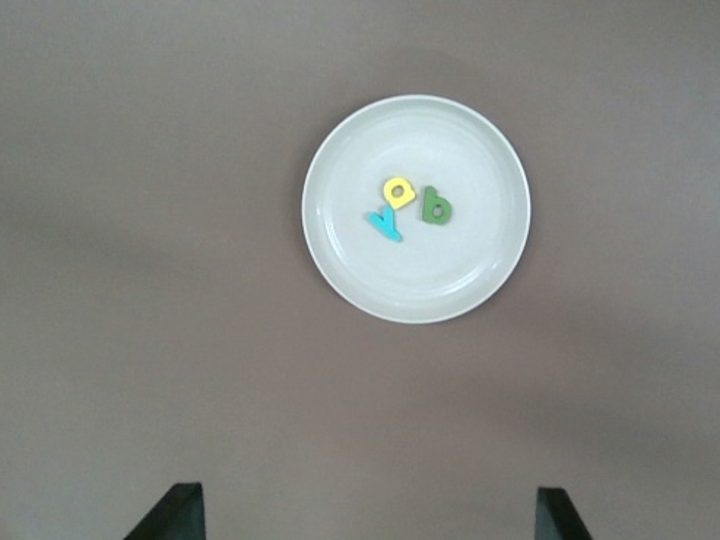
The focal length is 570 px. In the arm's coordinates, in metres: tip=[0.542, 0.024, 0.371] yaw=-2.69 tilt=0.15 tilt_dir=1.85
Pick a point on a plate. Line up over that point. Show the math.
Plate: at (380, 279)
Where the gripper would land: (407, 252)
Gap right in the image ≈ -0.024 m
Gap up in the image ≈ -0.025 m
Image right, in the arm's axes = (cos(yaw), sin(yaw)) = (cos(-2.69), sin(-2.69)) = (-0.900, -0.436)
Image up, in the arm's axes = (-sin(yaw), cos(yaw)) = (0.436, -0.900)
Move = gap right × image right + gap up × image up = -0.024 × (-0.900, -0.436) + (-0.025) × (0.436, -0.900) = (0.011, 0.033) m
New position = tip + move = (0.542, 0.024) + (0.011, 0.033) = (0.553, 0.057) m
Length of the move = √(0.011² + 0.033²) = 0.035 m
Lined up already (within 0.02 m)? 0.035 ≥ 0.02, so no
